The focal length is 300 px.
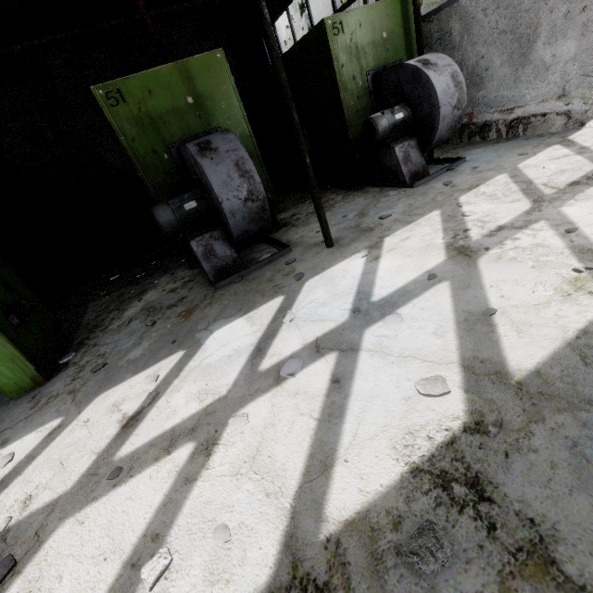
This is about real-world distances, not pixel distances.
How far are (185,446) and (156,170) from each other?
4325 mm

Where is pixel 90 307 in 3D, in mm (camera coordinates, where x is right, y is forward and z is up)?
(-4039, 5809, -209)

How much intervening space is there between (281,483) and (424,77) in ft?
19.9

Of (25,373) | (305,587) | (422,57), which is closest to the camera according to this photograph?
(305,587)

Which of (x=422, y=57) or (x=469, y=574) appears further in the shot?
(x=422, y=57)

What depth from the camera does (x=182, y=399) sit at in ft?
8.70

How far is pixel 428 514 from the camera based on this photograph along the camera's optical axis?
1.40 meters

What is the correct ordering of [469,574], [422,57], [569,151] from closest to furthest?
[469,574] < [569,151] < [422,57]

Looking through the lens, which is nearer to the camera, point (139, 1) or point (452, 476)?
point (452, 476)

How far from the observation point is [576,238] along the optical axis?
9.02 ft

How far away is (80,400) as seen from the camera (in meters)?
3.18

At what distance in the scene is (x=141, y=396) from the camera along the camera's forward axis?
289cm

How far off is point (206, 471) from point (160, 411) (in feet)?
2.89

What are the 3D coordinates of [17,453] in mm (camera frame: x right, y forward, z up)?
(-2617, 2777, -1471)

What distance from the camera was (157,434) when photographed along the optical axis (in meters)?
2.40

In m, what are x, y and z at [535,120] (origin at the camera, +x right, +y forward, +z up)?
(4.59, 5.71, 3.38)

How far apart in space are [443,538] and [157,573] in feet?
4.73

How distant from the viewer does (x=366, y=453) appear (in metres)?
1.74

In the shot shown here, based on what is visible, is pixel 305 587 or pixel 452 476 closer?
pixel 305 587

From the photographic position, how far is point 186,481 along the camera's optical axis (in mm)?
1963

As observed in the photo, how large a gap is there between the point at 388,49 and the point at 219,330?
6.28 metres

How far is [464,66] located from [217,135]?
5803mm

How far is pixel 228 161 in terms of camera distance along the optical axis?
3.94 meters
